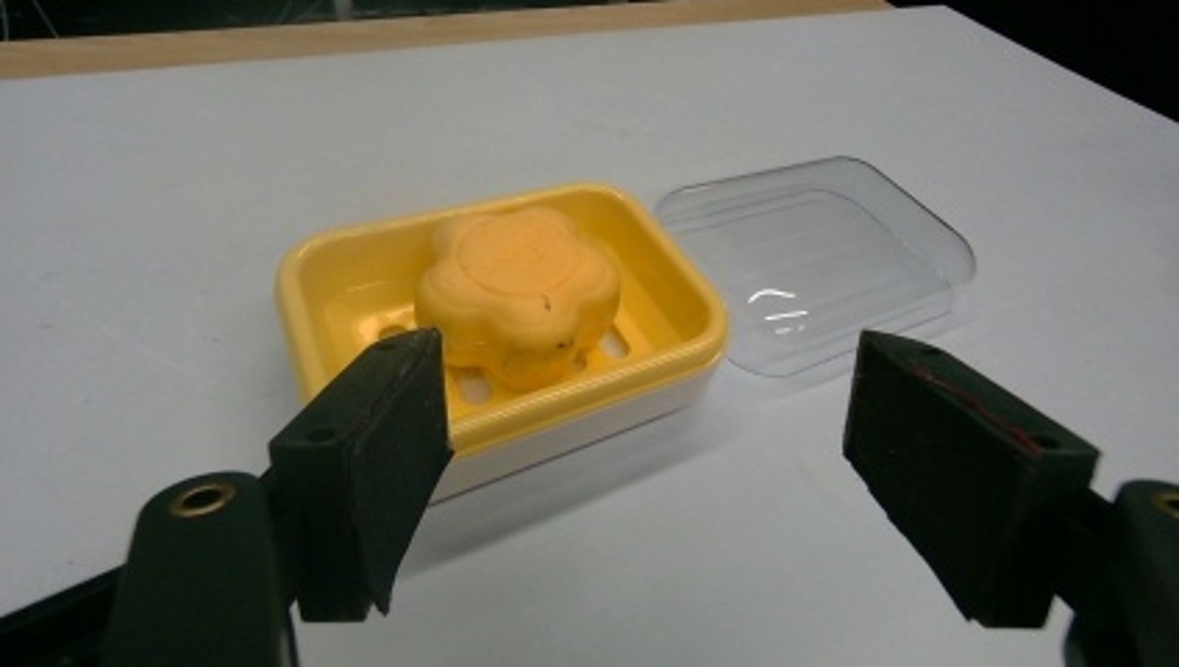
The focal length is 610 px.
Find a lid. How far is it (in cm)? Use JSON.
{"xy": [832, 259], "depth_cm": 28.1}
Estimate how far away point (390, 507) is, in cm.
7.4
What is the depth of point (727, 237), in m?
0.281
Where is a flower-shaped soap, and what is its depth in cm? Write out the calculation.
Location: (518, 287)
Edges: (431, 264), (610, 324)
Size in pixels = sqrt((610 - 431)**2 + (324 - 264)**2) = 189 px
Actual size ~ 5.9 cm
Depth = focal length * actual size / size in pixels = 610 * 5.9 / 189 = 19.0 cm
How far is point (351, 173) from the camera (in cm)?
27.7
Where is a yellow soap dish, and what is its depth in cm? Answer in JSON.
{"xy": [348, 270], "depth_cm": 20.2}
